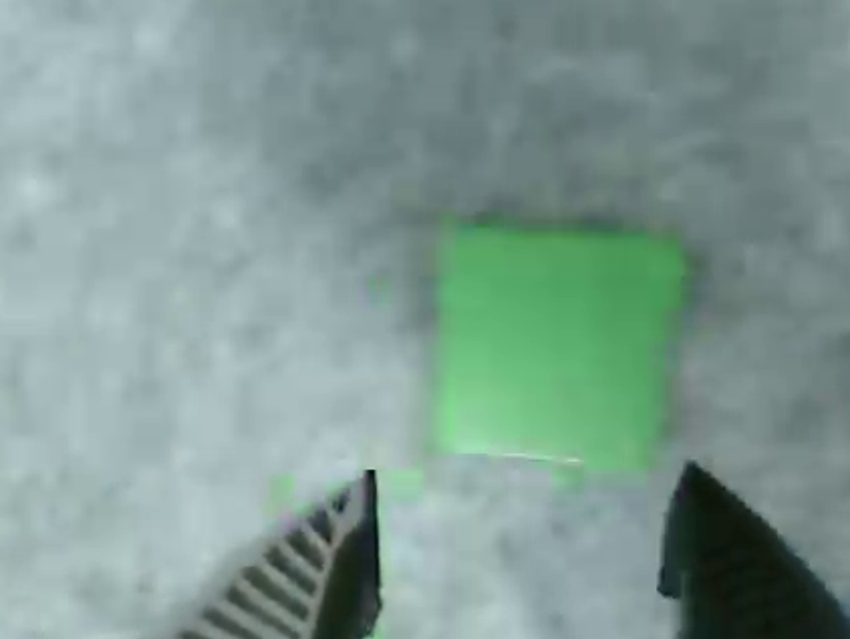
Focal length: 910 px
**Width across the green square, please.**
3.7 centimeters.

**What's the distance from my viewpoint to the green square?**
13.9 centimeters.

